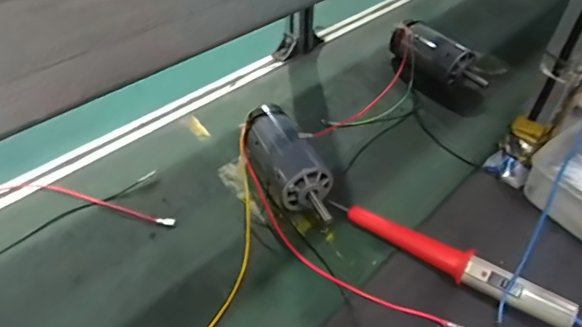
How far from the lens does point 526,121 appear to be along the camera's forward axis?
0.551 m

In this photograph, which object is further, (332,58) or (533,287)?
(332,58)

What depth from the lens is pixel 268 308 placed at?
1.503 ft

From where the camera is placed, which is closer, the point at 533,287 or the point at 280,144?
the point at 533,287

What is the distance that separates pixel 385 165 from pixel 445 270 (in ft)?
0.682

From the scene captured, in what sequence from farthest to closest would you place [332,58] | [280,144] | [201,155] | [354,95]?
1. [332,58]
2. [354,95]
3. [201,155]
4. [280,144]

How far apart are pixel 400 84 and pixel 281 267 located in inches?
16.44

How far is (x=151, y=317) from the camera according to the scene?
448 millimetres

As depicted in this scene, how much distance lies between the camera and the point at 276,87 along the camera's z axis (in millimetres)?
728

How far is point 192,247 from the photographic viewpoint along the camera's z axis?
0.517 metres

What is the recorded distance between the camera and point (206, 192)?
22.66 inches

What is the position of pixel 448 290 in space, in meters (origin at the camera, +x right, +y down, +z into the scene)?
(0.171, 0.138, 0.464)

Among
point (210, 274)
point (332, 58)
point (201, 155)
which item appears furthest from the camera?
point (332, 58)

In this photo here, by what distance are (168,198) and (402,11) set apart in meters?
0.748

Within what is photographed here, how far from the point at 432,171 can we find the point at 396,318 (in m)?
0.247

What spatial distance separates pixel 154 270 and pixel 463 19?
89.4cm

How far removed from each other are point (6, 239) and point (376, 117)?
1.781 feet

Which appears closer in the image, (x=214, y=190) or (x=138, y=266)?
(x=138, y=266)

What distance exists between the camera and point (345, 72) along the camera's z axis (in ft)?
2.501

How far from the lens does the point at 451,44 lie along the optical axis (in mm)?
744

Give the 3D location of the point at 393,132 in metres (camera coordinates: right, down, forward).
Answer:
(0.158, -0.048, 0.660)

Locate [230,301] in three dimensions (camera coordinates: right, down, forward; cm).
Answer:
(-6.5, 14.7, 45.8)

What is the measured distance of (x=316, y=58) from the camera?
32.96 inches
